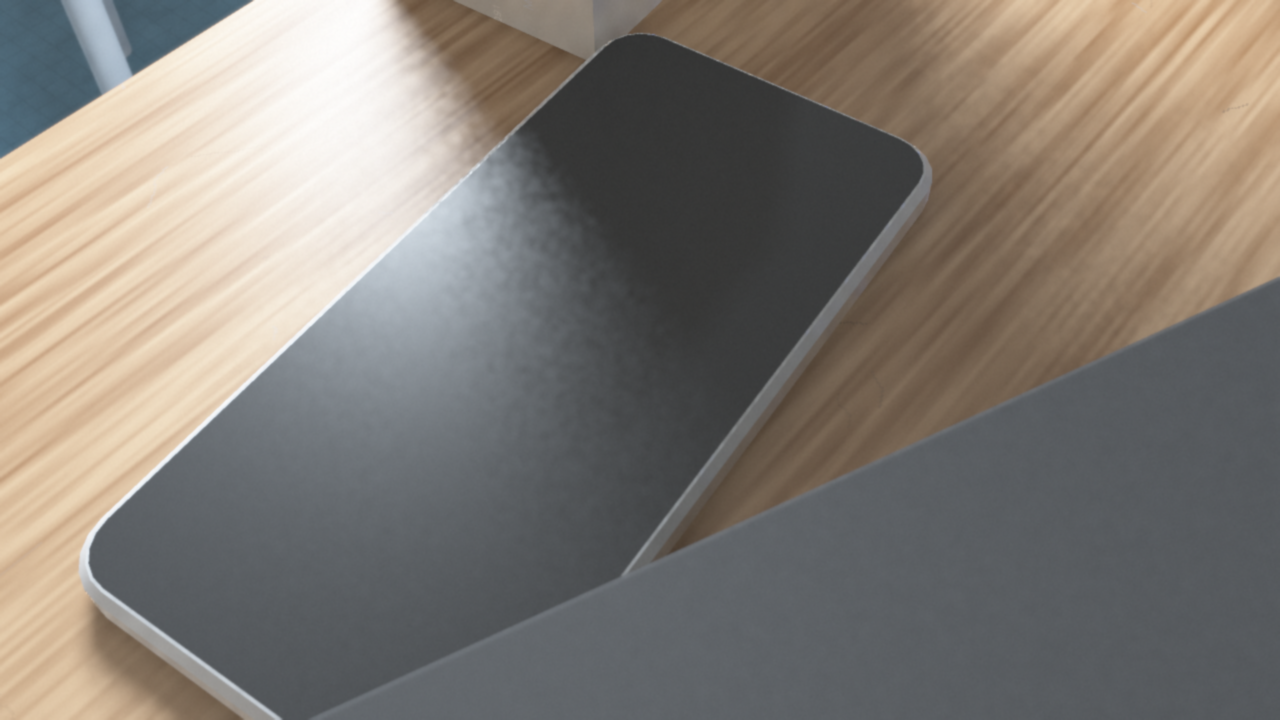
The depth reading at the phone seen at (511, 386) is 22 centimetres.
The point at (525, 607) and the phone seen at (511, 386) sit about 4 centimetres from each other.
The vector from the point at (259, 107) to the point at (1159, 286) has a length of 18 centimetres.
